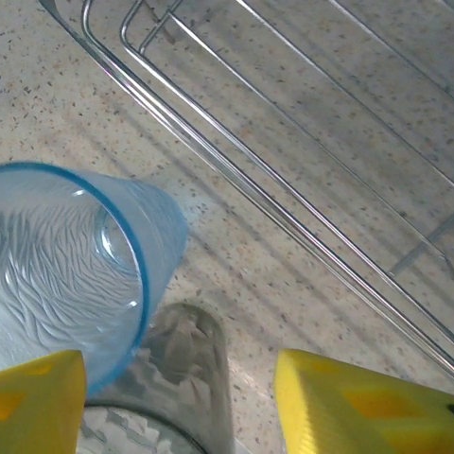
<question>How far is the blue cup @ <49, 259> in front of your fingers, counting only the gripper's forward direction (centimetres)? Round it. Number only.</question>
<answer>10</answer>
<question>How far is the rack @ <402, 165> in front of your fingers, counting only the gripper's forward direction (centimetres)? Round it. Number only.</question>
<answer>15</answer>
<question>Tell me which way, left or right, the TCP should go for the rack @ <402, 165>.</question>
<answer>right</answer>
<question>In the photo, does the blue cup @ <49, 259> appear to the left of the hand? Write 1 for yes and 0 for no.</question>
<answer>1</answer>
